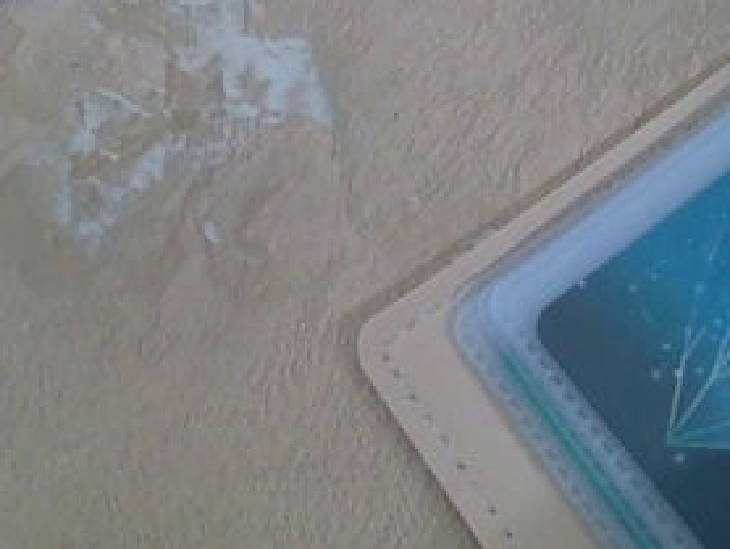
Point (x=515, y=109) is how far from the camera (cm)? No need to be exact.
13 cm

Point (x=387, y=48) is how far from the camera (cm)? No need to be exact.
13 cm

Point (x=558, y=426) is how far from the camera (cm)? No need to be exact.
11 cm

